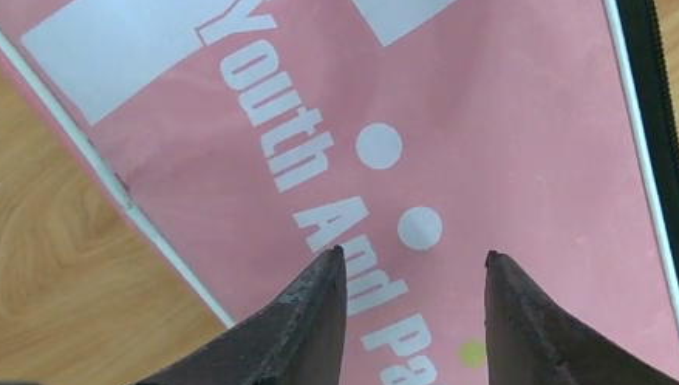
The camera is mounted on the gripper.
**Question:** what depth is pixel (129, 25) at
Answer in a sentence.
**Answer:** The camera is 0.171 metres from pixel (129, 25).

**Question:** What's the range from the camera to pixel (368, 68)? Tell me briefly.
**Answer:** Depth: 0.172 metres.

**Question:** Say whether pixel (314, 374) is located less than 0.25 metres from the camera that shot this.
**Answer:** Yes

**Question:** How far into the scene is pixel (423, 203), counting from the camera? Tell me briefly.
**Answer:** 0.177 metres or so.

